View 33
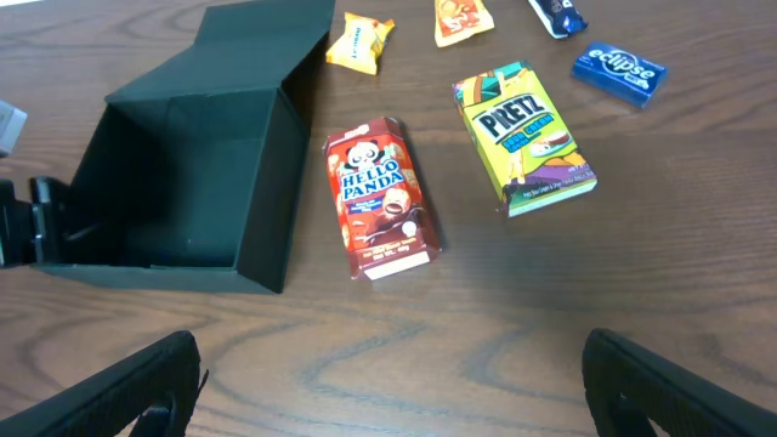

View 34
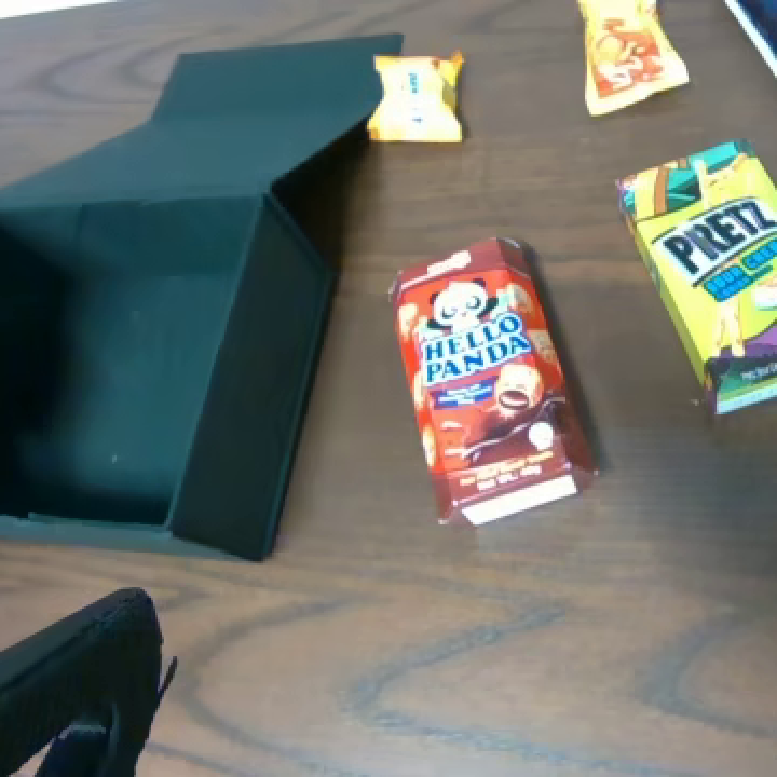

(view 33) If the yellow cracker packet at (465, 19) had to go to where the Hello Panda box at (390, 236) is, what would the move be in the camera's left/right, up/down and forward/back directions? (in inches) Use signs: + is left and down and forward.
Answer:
(3.4, 9.4, -4.6)
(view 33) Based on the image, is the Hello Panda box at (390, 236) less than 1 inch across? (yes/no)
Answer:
No.
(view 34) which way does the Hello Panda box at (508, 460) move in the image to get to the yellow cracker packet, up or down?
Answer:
up
